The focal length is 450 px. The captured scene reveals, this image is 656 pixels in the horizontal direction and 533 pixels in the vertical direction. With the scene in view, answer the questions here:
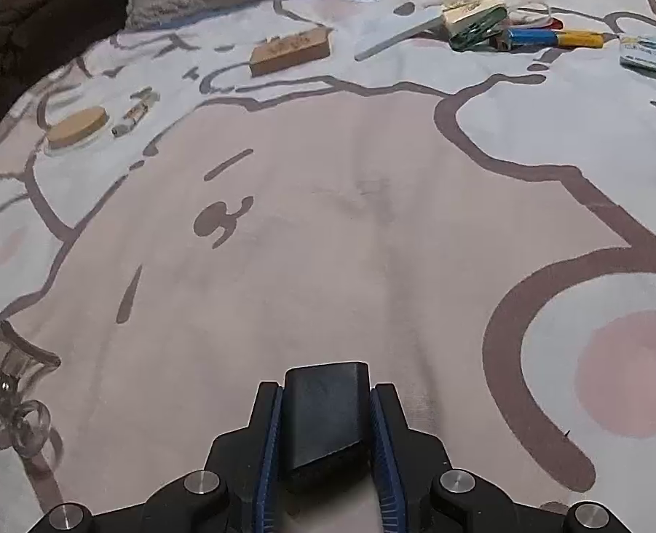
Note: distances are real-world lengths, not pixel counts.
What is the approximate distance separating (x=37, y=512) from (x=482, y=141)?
9.59 inches

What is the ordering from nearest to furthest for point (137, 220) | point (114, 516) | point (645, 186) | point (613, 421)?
point (114, 516)
point (613, 421)
point (645, 186)
point (137, 220)

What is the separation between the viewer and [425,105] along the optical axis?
0.24 meters

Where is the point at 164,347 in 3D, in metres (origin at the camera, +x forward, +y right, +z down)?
(0.160, -0.062, 0.030)

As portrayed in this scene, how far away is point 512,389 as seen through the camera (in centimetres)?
11.5

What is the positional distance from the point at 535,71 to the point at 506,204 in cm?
13.3

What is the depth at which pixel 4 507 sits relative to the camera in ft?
0.38

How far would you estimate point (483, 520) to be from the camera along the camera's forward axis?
0.207 feet

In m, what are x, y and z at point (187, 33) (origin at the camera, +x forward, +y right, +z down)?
(0.519, -0.185, -0.310)

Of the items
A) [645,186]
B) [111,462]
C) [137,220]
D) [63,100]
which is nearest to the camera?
[111,462]

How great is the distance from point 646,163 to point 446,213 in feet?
0.33

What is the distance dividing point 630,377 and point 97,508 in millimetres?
166

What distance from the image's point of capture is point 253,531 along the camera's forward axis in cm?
6.7

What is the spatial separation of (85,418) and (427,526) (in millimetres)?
131

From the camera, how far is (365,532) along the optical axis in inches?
3.75

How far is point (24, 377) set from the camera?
166mm

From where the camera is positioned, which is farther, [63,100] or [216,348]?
[63,100]

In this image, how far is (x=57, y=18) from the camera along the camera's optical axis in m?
0.58

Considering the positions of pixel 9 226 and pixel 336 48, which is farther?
pixel 336 48

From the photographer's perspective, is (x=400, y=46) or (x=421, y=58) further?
(x=400, y=46)

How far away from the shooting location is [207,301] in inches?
6.84

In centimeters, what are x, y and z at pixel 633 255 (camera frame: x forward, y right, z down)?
(13.2, 10.8, -0.5)

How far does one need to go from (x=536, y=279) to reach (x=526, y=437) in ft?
0.18
